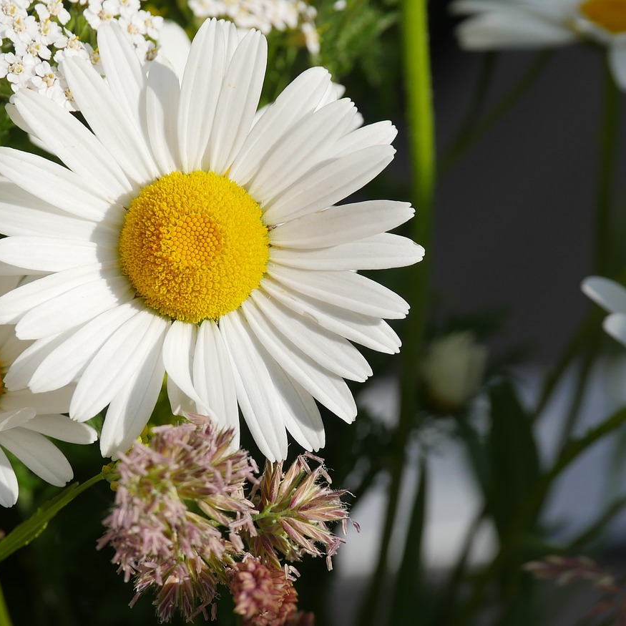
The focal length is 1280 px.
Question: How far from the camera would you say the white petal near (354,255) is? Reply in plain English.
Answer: It's roughly 5.6in from the lens.

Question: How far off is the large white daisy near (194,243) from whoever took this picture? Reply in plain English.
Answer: The camera is 5.8in from the large white daisy near (194,243).

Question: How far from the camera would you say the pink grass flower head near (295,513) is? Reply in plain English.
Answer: 5.3in.

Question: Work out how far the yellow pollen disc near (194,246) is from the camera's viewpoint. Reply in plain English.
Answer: Roughly 5.8in from the viewpoint.

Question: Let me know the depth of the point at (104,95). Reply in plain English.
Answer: 5.6in or so.

